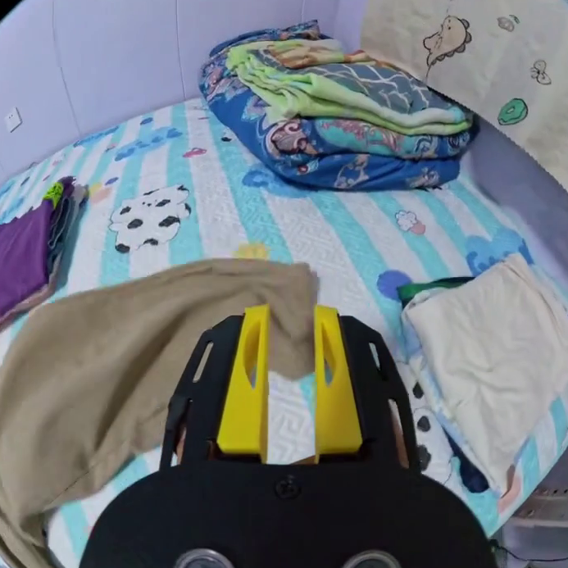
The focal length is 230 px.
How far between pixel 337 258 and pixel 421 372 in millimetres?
221

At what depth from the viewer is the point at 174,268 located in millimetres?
346

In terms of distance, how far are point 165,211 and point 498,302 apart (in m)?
0.650

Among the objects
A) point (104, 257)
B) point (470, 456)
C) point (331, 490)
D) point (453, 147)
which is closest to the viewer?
point (331, 490)

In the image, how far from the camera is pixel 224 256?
1.225 feet

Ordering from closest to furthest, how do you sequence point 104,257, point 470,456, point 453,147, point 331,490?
point 331,490
point 470,456
point 104,257
point 453,147

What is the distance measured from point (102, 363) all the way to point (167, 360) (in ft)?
0.292

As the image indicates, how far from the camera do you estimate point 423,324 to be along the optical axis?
26.4 centimetres

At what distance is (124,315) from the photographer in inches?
11.19

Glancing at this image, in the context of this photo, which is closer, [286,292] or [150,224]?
[286,292]

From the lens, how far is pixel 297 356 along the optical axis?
0.278 m

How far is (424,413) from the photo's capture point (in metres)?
0.248

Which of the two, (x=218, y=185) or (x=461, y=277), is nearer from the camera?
(x=461, y=277)

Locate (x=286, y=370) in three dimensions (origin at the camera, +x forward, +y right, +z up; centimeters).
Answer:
(27.5, 0.3, -10.7)

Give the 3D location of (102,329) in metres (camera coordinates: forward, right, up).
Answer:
(0.267, -0.258, -0.057)

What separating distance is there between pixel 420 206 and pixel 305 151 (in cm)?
30.6

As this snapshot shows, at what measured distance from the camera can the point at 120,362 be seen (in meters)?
0.230

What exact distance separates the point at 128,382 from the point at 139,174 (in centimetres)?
54.3

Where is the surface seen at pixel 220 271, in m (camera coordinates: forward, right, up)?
(0.337, -0.093, 0.019)

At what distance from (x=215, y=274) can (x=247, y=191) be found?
0.753 feet

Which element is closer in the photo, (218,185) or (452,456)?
(452,456)

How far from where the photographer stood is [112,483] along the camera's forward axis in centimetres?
17.1

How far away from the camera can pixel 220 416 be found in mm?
63
